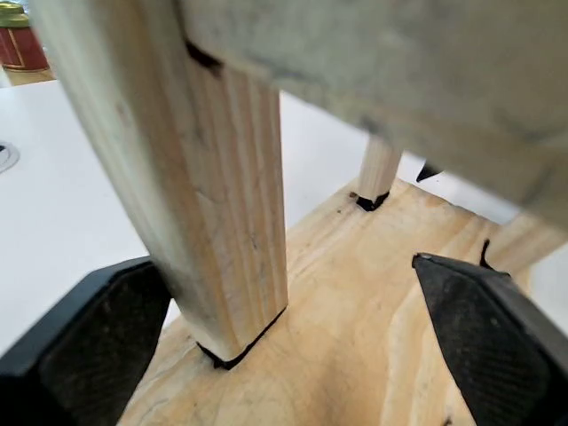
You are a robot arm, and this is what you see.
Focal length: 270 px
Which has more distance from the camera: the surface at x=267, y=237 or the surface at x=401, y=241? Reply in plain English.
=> Probably the surface at x=401, y=241.
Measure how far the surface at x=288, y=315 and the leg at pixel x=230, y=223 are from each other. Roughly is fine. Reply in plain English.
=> Roughly 8 cm in a straight line.
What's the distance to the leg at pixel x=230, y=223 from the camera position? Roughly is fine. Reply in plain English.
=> 7 cm from the camera.
